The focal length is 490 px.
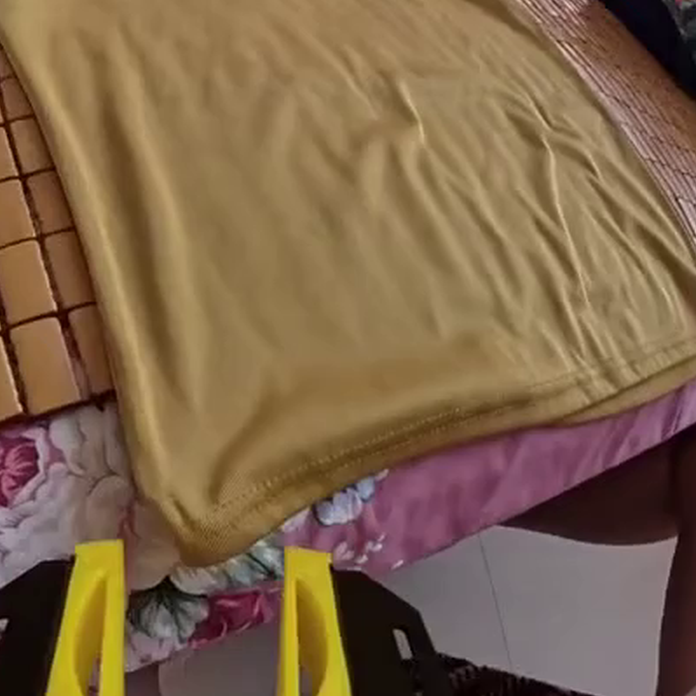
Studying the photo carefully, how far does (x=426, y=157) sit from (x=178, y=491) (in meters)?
0.24

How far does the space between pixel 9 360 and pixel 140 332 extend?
0.06 meters

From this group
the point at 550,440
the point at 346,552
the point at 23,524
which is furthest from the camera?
the point at 550,440

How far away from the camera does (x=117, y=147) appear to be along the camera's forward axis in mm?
230

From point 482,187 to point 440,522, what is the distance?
203 mm

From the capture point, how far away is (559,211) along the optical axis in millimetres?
338

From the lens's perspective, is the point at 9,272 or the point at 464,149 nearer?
the point at 9,272

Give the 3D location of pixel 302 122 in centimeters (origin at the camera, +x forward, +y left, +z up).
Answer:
(28.0, 1.8, 12.9)

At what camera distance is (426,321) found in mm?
251

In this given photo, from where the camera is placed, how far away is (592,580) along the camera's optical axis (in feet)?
3.16

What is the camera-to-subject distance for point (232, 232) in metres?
0.23

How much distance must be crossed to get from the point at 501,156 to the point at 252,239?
0.656ft

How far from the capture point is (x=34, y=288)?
0.18 meters

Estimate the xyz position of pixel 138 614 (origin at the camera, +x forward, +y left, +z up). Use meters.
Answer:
(0.161, 0.081, -0.103)

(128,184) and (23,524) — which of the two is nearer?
(23,524)

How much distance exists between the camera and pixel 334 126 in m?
0.29

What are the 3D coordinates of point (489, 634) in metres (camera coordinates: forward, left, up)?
(0.794, -0.287, -0.486)

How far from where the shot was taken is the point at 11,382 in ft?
0.53

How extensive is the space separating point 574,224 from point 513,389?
0.16 metres

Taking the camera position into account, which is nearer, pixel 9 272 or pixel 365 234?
pixel 9 272

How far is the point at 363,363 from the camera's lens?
22.7cm

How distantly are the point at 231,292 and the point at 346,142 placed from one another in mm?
126

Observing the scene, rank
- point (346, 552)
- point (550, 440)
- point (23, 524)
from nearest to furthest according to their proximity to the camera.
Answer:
point (23, 524) < point (346, 552) < point (550, 440)
